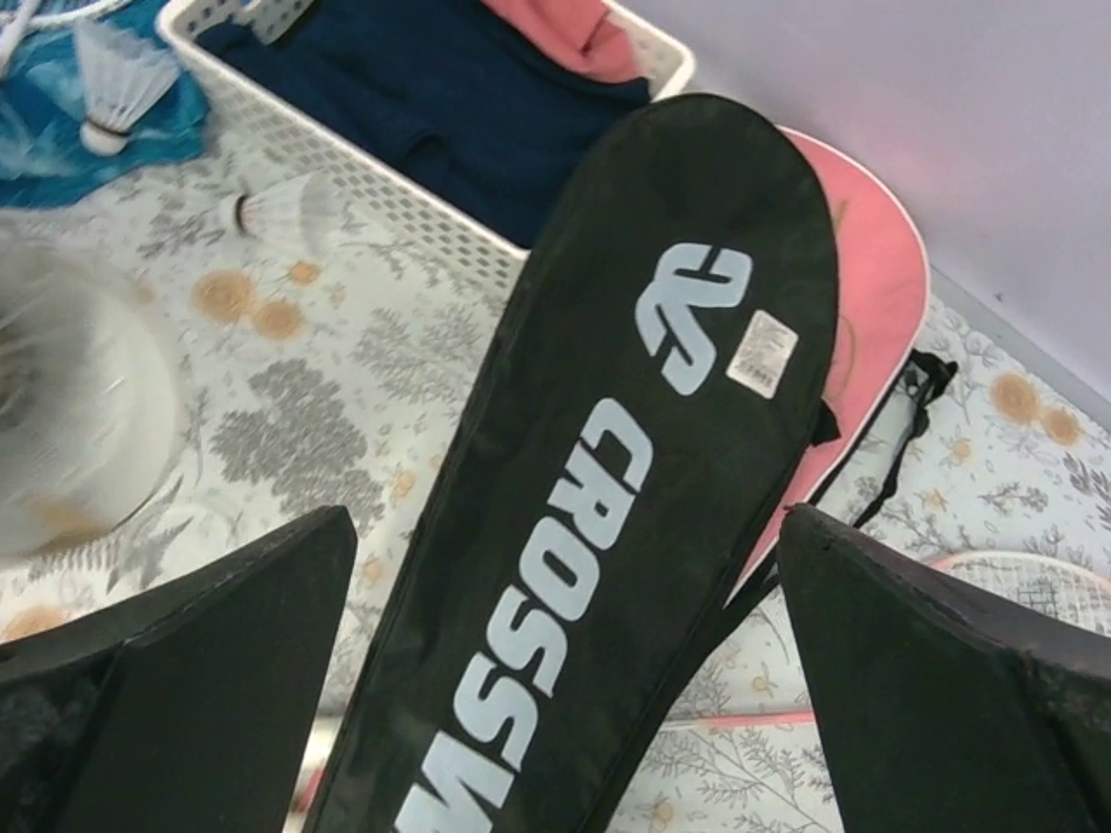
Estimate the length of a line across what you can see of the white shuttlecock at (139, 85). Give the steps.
Real span ≈ 5.6 cm
Edge pixels: (84, 89), (174, 83)
Span in pixels = √((174 - 84)² + (89 - 83)²) = 90 px
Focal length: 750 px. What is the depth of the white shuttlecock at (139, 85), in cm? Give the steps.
Depth = focal length × real span / span in pixels = 750 × 5.6 / 90 = 46.7 cm
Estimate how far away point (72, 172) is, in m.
0.509
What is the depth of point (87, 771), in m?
0.069
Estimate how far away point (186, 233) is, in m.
0.516
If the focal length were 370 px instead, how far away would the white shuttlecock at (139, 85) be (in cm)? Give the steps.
Depth = focal length × real span / span in pixels = 370 × 5.6 / 90 = 23.0 cm
